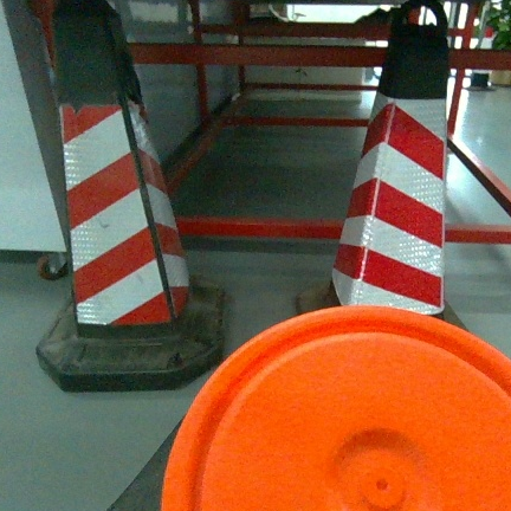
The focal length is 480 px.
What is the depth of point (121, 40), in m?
0.77
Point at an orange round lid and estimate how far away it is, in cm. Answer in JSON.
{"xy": [366, 435], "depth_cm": 7.2}
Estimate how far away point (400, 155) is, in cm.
82.6
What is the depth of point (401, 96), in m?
0.79
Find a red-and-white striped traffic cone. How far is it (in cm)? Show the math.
Pixel: (140, 328)
Edge pixels: (130, 58), (130, 388)
Apparent size = 388 - 58 = 330 px
Physical size ≈ 58.5 cm
Distance = focal length * physical size / apparent size = 480 * 58.5 / 330 = 85.1 cm
